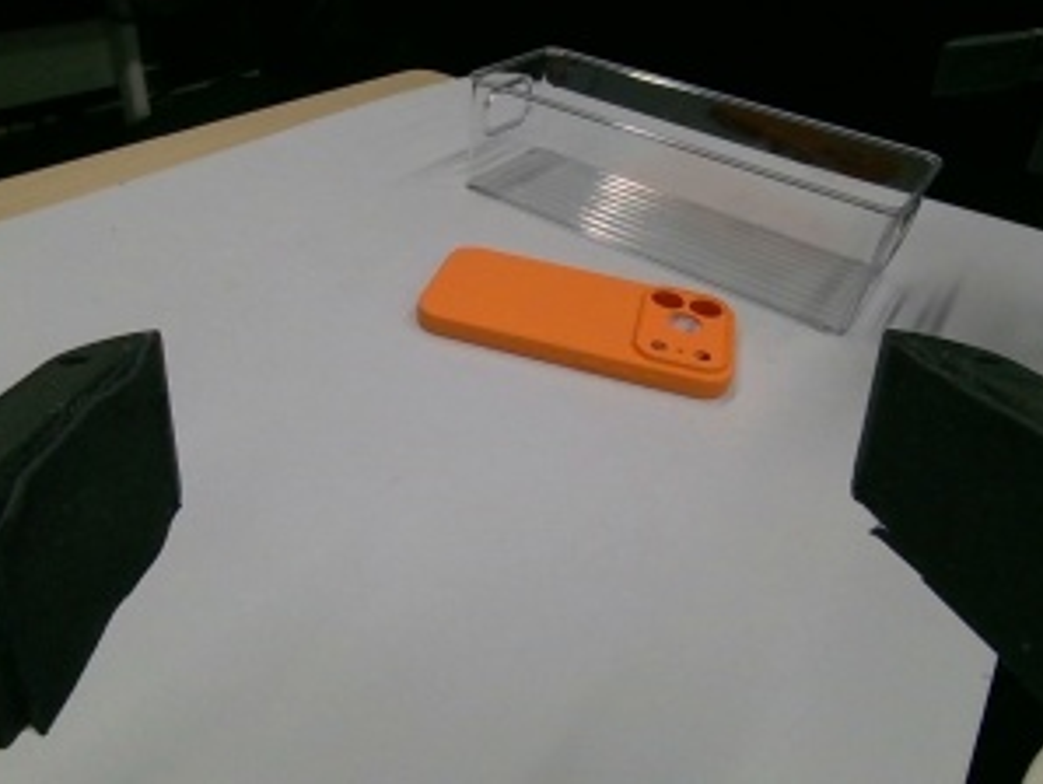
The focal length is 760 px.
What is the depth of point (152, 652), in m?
0.22
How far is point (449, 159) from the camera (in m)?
0.55
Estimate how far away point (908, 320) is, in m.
0.42
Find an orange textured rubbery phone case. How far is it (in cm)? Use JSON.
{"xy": [642, 334], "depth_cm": 35.9}
